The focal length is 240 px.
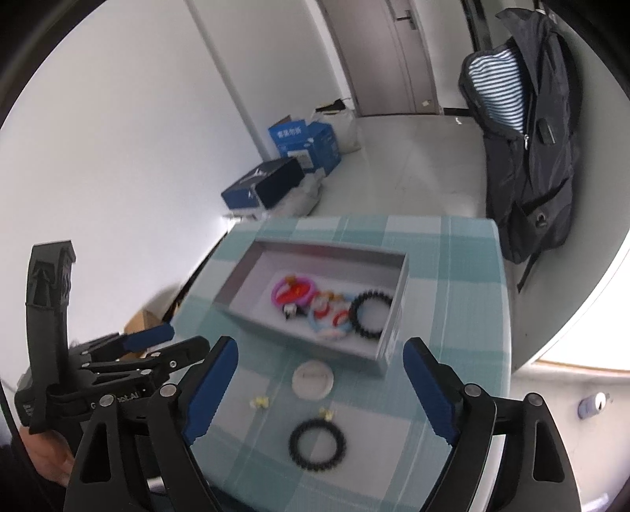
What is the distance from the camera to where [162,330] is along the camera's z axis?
0.20 metres

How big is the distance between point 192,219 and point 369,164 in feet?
3.38

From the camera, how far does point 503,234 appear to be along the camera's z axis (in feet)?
1.16

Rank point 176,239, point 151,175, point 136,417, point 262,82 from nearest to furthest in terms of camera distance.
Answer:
point 136,417 → point 151,175 → point 176,239 → point 262,82

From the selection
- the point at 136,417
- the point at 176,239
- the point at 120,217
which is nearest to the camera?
the point at 136,417

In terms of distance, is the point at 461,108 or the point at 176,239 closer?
the point at 176,239

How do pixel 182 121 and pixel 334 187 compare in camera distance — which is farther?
pixel 334 187

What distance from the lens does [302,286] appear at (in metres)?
0.28

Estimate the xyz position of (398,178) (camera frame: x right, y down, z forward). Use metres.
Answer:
(0.400, -0.493, 1.156)

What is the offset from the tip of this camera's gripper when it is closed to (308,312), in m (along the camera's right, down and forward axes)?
(-0.016, 0.006, 0.131)

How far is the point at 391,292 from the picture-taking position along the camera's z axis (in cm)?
24.7

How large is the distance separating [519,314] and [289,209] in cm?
95.3

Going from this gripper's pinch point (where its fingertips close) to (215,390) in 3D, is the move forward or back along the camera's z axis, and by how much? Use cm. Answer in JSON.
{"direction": "back", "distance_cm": 4.9}

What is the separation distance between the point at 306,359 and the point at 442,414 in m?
0.18

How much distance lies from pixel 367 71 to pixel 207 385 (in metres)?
2.55

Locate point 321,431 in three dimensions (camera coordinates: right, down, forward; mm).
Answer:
(0, 141, 183)

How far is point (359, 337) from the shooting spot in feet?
0.75

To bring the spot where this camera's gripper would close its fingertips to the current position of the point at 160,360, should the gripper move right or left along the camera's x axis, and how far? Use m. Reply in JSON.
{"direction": "left", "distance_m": 0.106}

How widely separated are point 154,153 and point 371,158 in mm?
1220

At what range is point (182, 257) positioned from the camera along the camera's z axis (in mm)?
981

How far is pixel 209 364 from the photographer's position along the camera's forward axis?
0.08 metres

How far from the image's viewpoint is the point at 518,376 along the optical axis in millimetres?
427

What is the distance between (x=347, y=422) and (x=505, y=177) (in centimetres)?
41.8

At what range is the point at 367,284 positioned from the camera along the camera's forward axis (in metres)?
0.26

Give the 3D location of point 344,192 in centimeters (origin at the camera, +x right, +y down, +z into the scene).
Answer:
(11.6, -41.9, 120.4)

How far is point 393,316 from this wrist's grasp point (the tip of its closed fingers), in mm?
70

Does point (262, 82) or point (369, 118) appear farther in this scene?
point (369, 118)
